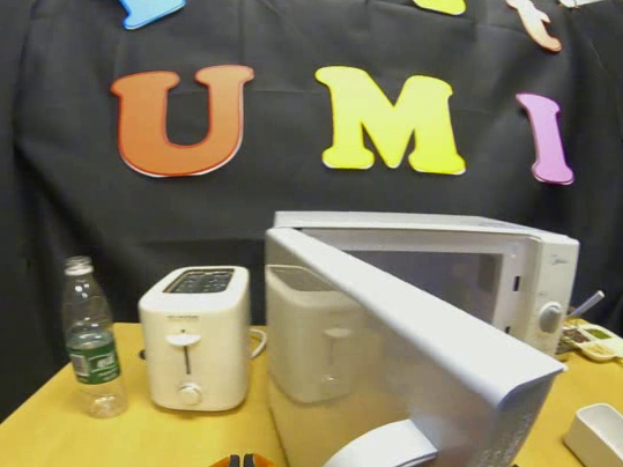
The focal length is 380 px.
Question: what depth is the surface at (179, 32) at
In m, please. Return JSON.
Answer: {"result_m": 0.717}

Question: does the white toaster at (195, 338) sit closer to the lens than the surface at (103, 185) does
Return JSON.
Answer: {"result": true}

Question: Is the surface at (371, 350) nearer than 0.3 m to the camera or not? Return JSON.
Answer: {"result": true}

